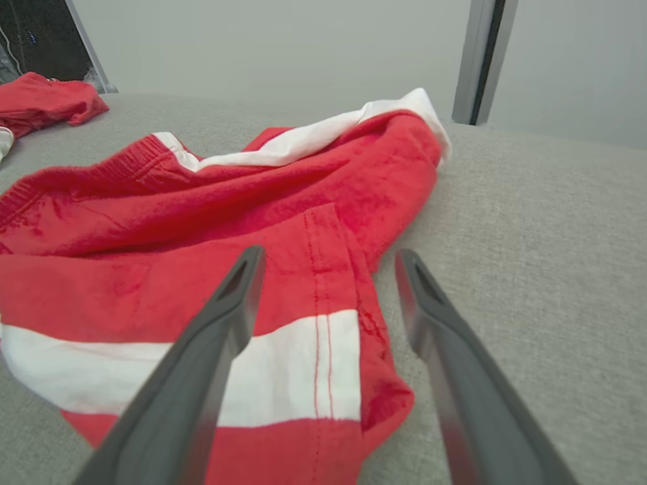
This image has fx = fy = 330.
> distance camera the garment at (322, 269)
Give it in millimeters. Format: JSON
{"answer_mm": 152}
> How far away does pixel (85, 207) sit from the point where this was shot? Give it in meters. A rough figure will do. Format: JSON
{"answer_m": 0.20}
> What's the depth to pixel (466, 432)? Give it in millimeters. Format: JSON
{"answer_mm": 60}
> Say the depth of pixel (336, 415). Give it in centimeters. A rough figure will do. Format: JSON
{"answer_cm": 11}
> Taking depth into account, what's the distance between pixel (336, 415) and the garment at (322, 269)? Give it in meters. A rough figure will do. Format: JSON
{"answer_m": 0.06}
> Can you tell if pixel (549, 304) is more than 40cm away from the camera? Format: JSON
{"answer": false}
